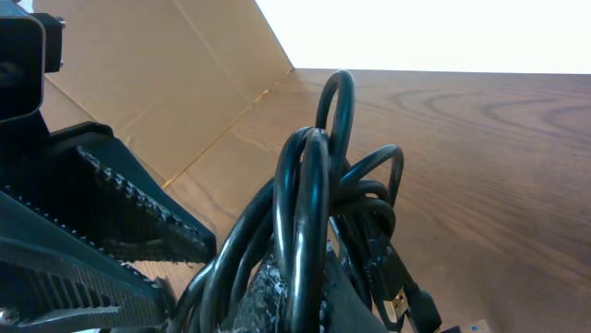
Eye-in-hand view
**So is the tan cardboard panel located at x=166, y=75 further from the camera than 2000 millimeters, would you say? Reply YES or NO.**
NO.

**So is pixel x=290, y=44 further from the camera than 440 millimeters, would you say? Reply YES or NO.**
YES.

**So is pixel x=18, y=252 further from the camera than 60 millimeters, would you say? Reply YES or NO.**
YES.

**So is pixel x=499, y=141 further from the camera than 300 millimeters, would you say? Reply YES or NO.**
YES.

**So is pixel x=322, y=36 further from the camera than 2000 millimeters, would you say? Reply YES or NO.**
NO.

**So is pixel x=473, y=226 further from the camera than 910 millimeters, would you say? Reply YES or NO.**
NO.

